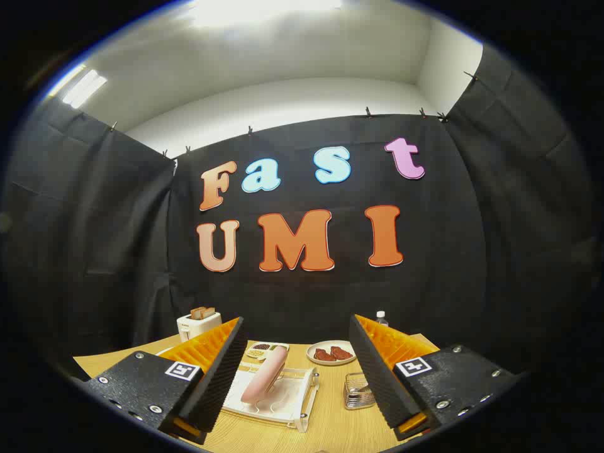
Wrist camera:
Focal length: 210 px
Less than 0.89 m between the lens and the spot at pixel (168, 151)? Return a boolean.

false

depth from camera for the spot at pixel (324, 100)
Report lengths in meters.

1.27 m

what depth is the spot at pixel (175, 167) at
Report lengths in meters.

1.22 m

please estimate depth for the spot at pixel (318, 95)
Report lengths in meters.

1.30 m

Of the spot at pixel (281, 200) and the spot at pixel (318, 329), which is a longer way from the camera?

the spot at pixel (281, 200)

What's the range from the camera to the spot at pixel (127, 229), in meters?

0.80 m

Distance, the spot at pixel (127, 229) to the spot at pixel (318, 329), in meters?

1.12 m

